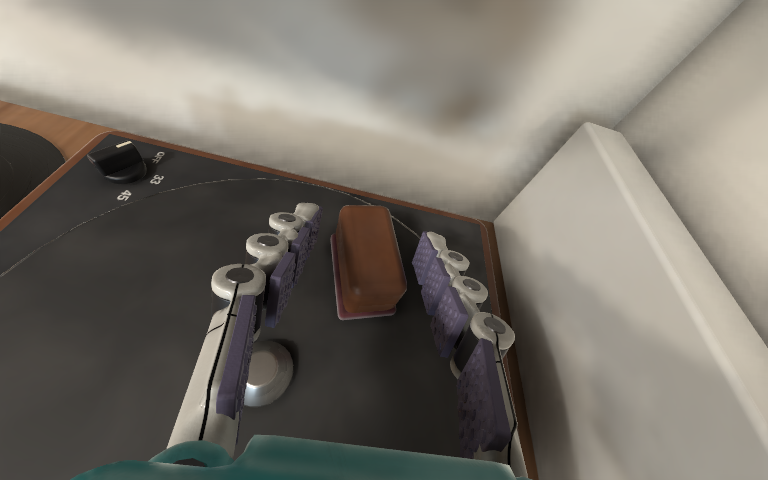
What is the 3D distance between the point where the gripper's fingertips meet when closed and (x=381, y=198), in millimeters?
120

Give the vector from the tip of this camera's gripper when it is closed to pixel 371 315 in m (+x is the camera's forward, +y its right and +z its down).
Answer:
(0.021, 0.000, 0.040)

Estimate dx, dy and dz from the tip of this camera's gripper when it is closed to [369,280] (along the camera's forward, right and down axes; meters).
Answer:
(-0.005, 0.000, 0.015)

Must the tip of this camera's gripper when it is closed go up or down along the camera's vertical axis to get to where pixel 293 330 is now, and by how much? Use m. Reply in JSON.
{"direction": "down", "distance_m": 0.045}

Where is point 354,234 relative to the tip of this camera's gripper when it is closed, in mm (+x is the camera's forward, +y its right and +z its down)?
(8, -9, -9)

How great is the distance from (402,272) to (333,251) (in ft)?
0.18

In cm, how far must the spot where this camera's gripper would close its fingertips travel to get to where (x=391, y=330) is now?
5.7

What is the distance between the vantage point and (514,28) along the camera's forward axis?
22.8 cm

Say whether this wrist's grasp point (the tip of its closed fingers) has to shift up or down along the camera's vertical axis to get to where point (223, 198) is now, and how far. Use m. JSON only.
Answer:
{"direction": "up", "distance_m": 0.034}

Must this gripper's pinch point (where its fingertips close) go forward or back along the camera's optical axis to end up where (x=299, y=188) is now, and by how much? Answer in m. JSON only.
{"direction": "forward", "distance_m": 0.068}

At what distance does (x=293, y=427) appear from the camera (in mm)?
136

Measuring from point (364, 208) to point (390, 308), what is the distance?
0.199 ft

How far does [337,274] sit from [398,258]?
0.143 feet

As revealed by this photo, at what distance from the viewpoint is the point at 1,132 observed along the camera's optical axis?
267 mm

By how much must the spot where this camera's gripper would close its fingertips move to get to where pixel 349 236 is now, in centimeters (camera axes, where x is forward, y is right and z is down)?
(0.7, -1.1, -0.7)

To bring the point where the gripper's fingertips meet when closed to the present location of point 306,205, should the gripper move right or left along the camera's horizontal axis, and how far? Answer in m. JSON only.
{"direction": "left", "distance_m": 0.033}

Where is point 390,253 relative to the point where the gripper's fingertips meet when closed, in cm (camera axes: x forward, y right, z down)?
(0.7, 1.1, 0.2)

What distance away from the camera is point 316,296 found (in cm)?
17.4

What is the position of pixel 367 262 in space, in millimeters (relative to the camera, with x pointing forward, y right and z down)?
(150, -9, 12)

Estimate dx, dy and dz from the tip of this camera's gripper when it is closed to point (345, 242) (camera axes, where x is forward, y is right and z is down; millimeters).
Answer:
(7, -13, -4)
